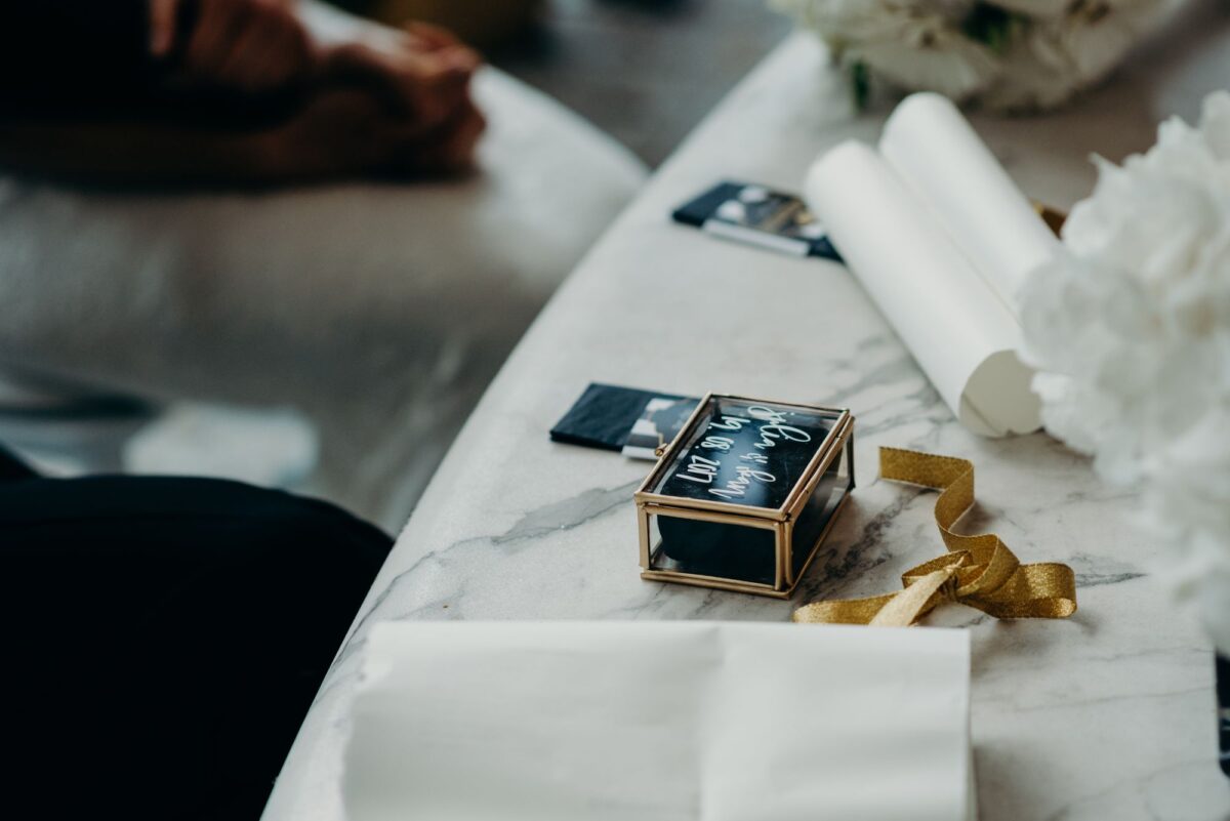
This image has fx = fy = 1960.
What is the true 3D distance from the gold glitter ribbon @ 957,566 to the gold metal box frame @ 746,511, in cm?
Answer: About 8.6 cm
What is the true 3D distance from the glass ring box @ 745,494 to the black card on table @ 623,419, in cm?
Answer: About 12.7 cm
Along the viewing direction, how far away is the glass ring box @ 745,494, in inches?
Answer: About 31.2 in
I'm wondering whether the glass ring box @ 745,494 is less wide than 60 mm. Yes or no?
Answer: No
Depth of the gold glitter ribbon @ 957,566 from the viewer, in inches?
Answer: About 30.5 in
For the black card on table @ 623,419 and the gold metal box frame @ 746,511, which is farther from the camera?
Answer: The black card on table
